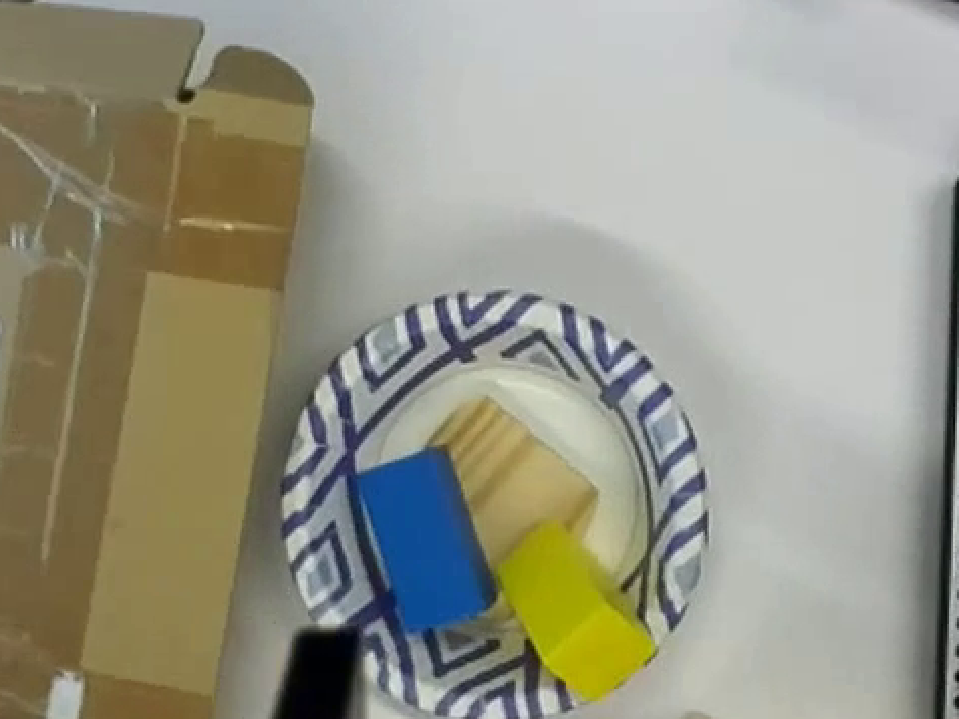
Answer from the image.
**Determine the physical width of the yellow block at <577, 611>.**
0.033 metres.

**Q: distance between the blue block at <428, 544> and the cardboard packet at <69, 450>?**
0.124 metres.

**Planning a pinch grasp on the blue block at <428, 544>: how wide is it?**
0.035 metres.

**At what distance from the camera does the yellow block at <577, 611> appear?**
0.483 metres.

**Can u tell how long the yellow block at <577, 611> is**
0.063 metres.

